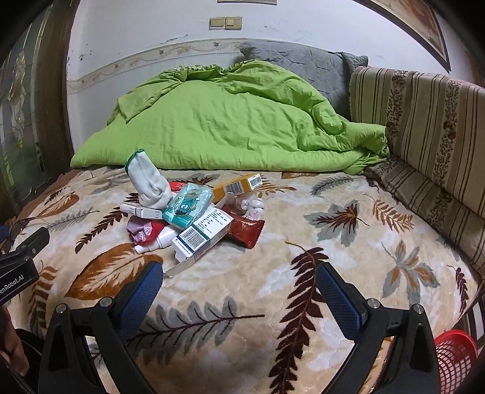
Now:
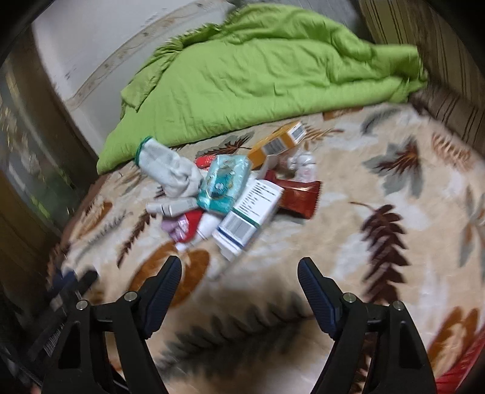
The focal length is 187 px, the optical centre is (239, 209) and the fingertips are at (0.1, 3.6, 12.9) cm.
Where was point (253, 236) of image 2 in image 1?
[203, 249]
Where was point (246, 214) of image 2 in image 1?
[202, 230]
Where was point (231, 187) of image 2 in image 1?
[194, 209]
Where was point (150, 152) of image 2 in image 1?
[139, 162]
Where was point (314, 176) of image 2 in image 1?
[260, 217]
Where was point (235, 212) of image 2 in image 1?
[194, 227]
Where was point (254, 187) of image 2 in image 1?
[212, 212]
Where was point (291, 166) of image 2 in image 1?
[243, 207]
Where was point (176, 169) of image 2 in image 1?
[154, 183]
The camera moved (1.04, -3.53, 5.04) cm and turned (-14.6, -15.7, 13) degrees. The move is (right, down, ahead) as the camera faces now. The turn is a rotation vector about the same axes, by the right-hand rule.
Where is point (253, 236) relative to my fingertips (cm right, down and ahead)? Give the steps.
Match in image 1: (203, 249)
Lens distortion: small
Corrected for the turn = (203, 249) rotated by (14.6, 15.7, -13) degrees = (259, 202)
Shift in y = 202 - 236 = -34 px
Pixels from centre = 202 - 209 = -7 px
Depth = (focal length * move down - pixels from centre * move ahead) / shift = (187 * (-3.53) - (-7) * 5.04) / (-34) = (-660.11 - (-35.28)) / (-34) = -624.83 / (-34) = 18.4 cm
Right of the camera = (x - centre x) * depth / focal length = (253 - 239) * 18.4 / 187 = 1.4 cm
Down from the camera = (y - centre y) * depth / focal length = (236 - 209) * 18.4 / 187 = 2.7 cm
From the fingertips = (right, down, depth) - fingertips = (1.4, 2.7, 18.4) - (0.1, 3.6, 12.9) = (1.3, -0.9, 5.5) cm
Would closing now pinch that exact spot? no
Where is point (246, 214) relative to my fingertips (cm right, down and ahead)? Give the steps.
Match in image 1: (202, 230)
Lens distortion: small
Corrected for the turn = (202, 230) rotated by (14.6, 15.7, -13) degrees = (254, 184)
Shift in y = 184 - 214 = -30 px
Pixels from centre = 184 - 209 = -25 px
Depth = (focal length * move down - pixels from centre * move ahead) / shift = (187 * (-3.53) - (-25) * 5.04) / (-30) = (-660.11 - (-126)) / (-30) = -534.11 / (-30) = 17.8 cm
Right of the camera = (x - centre x) * depth / focal length = (246 - 239) * 17.8 / 187 = 0.7 cm
Down from the camera = (y - centre y) * depth / focal length = (214 - 209) * 17.8 / 187 = 0.5 cm
From the fingertips = (right, down, depth) - fingertips = (0.7, 0.5, 17.8) - (0.1, 3.6, 12.9) = (0.6, -3.1, 4.9) cm
Would closing now pinch that exact spot? no
